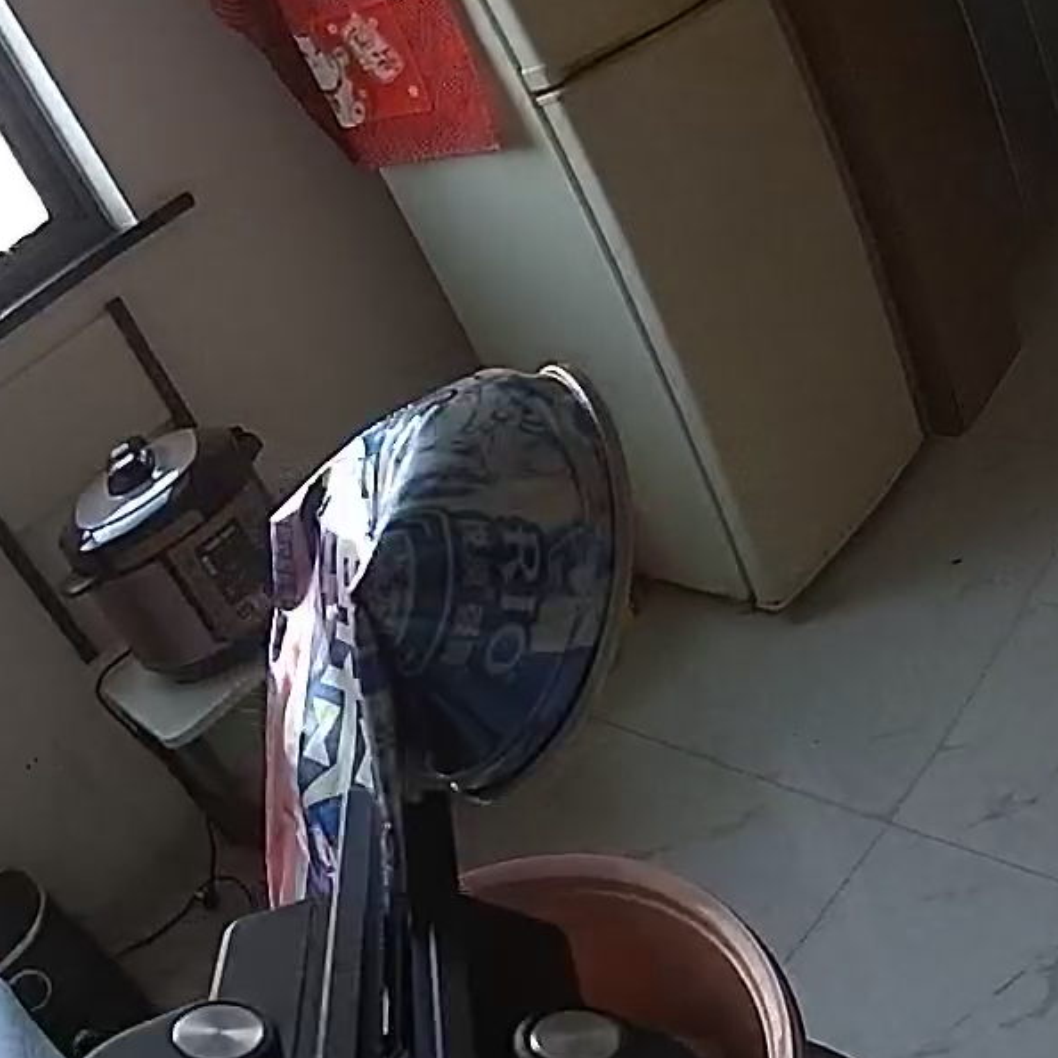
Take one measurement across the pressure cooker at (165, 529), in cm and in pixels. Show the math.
Real span ≈ 31.4 cm
Opposite edges: (165, 433), (165, 675)
Apparent span = 675 − 433 = 242 px
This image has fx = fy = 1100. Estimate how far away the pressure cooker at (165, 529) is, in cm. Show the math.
Distance = focal length × real span / apparent span = 1100 × 31.4 / 242 = 142.7 cm
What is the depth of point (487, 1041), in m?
0.083
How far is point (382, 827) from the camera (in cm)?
10.5
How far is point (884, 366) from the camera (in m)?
1.645
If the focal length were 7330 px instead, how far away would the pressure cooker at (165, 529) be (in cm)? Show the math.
Distance = focal length × real span / apparent span = 7330 × 31.4 / 242 = 951.1 cm
